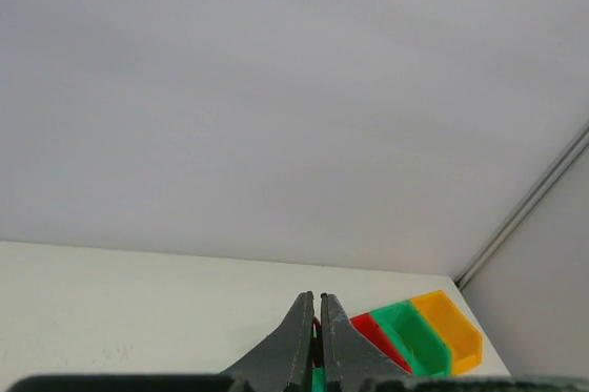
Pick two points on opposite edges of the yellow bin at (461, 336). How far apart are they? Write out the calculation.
Physical span ≈ 18.3 cm
Edges: (431, 292), (473, 366)
Span in pixels = √((473 − 431)² + (366 − 292)²) = 85 px
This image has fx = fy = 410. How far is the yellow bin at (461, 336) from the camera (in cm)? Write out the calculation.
Depth = focal length × physical span / span in pixels = 410 × 18.3 / 85 = 88.3 cm
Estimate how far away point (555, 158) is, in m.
0.93
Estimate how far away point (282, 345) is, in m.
0.10
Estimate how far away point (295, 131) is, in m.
0.70
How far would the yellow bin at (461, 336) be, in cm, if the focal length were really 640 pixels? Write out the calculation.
Depth = focal length × physical span / span in pixels = 640 × 18.3 / 85 = 137.8 cm
